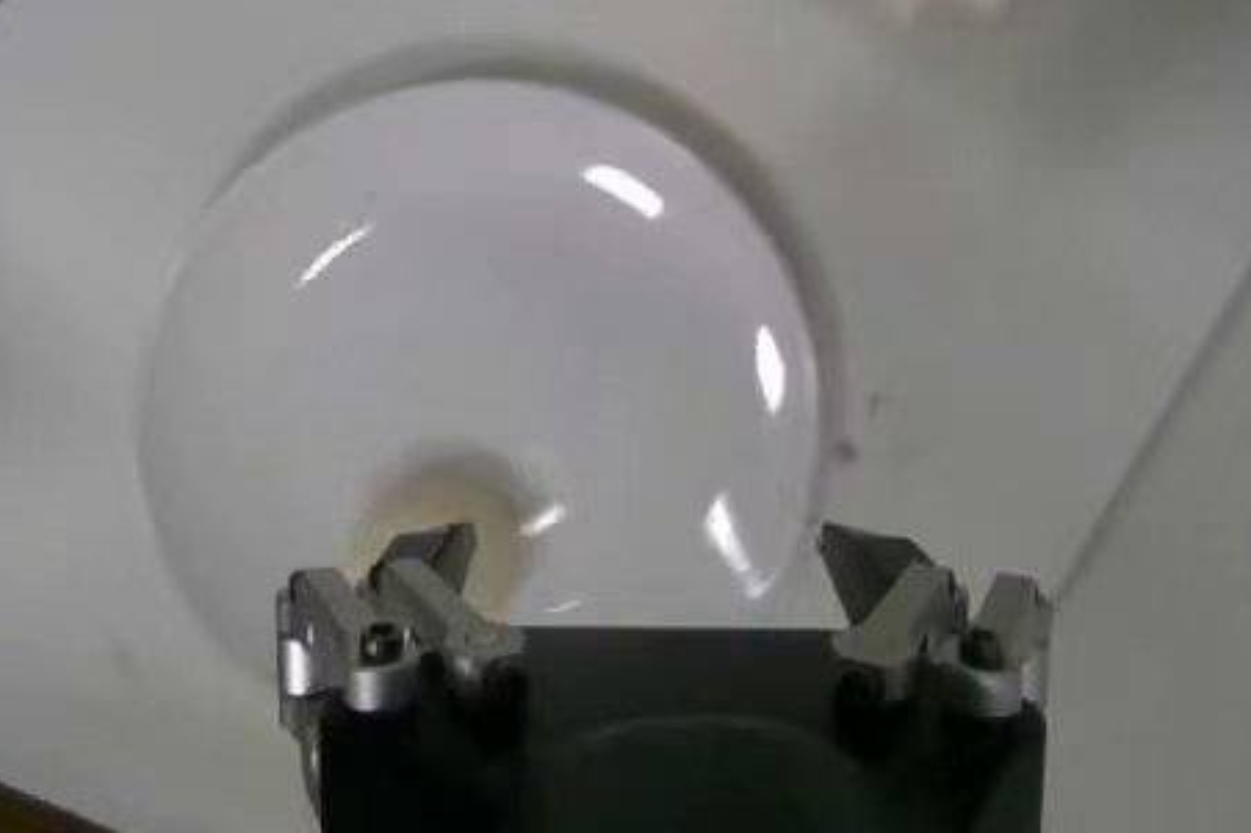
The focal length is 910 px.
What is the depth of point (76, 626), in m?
0.421
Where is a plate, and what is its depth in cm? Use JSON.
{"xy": [482, 333], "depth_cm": 42.5}
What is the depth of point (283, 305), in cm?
40.8
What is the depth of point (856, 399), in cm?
46.0
